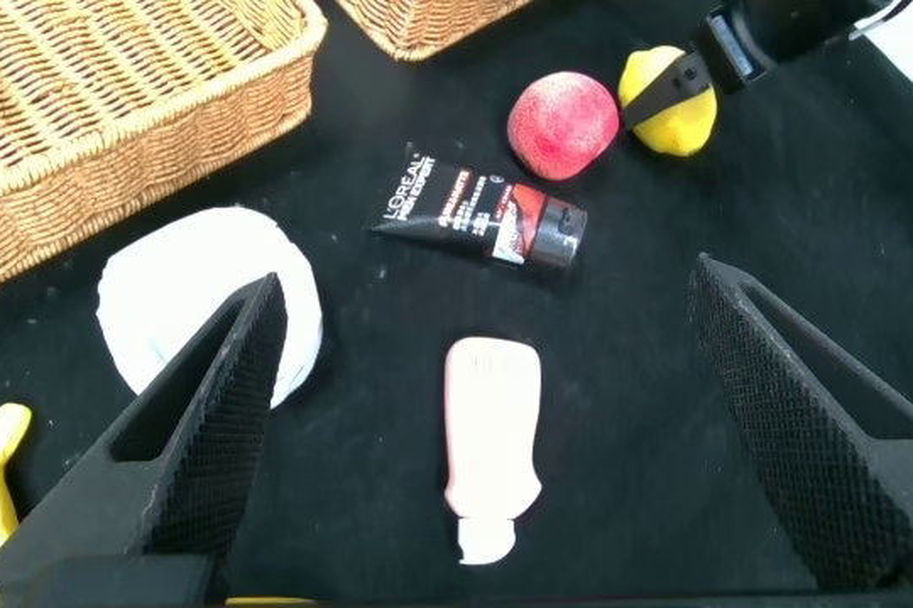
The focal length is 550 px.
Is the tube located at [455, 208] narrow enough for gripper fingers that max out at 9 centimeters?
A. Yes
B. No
A
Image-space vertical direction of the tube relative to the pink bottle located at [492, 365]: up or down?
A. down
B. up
B
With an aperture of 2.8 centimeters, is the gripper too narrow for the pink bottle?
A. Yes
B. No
A
